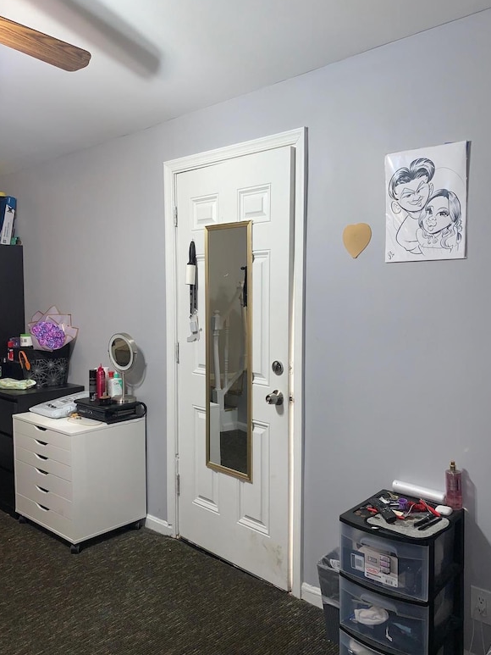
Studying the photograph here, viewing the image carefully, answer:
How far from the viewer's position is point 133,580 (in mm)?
2701

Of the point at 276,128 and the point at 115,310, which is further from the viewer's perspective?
the point at 115,310

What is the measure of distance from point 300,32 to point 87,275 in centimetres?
221

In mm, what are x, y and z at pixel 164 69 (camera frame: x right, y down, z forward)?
(-347, -1108, 2386)

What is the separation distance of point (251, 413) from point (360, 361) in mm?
670

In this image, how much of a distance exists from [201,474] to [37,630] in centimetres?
107

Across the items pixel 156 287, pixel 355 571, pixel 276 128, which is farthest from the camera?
pixel 156 287

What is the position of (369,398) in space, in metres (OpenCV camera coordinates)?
(0.52, 0.30, 2.31)

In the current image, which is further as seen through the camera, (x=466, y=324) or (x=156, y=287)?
(x=156, y=287)

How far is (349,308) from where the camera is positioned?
2367 millimetres

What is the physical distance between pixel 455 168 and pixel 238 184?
1078 millimetres

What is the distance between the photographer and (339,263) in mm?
2390

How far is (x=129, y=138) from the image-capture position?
335cm

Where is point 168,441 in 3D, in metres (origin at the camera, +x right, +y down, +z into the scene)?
(-0.45, 0.66, 3.18)

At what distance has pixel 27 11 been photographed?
194 cm

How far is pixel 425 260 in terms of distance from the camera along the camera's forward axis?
2124 millimetres

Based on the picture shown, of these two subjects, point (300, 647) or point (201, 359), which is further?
point (201, 359)

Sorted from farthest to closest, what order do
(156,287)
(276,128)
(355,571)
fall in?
(156,287) → (276,128) → (355,571)

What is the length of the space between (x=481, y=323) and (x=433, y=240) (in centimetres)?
36

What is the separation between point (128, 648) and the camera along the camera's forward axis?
2.18 m

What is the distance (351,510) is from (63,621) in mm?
1365

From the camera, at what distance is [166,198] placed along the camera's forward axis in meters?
3.12

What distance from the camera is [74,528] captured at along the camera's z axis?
2973mm
